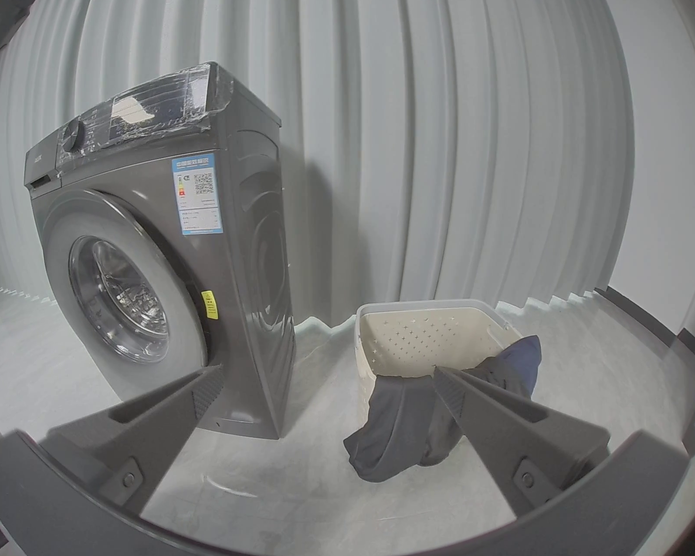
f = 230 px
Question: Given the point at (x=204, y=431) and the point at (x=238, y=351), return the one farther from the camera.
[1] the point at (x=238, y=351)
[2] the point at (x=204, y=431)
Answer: 2

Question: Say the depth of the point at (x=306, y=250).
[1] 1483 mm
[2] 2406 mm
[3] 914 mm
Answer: 3

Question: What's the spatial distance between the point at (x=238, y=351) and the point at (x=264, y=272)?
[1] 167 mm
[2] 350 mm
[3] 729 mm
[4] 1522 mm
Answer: 1

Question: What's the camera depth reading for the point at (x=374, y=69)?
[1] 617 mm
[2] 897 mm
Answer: 1

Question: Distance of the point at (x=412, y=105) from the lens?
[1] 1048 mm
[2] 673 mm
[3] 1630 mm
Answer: 2

